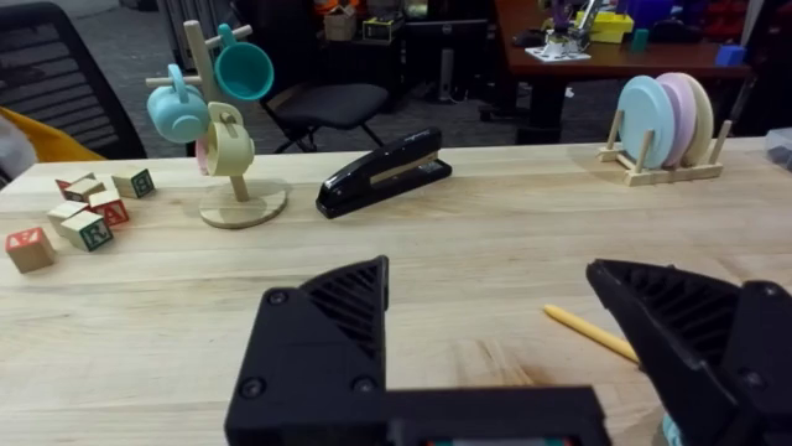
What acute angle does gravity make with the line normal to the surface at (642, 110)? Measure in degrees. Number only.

83

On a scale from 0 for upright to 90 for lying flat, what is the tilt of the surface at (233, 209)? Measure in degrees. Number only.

89

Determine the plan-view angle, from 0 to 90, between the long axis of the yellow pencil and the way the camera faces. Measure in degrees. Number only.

45

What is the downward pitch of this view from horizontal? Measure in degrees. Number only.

35

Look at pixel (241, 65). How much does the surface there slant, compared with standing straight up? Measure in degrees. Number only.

1

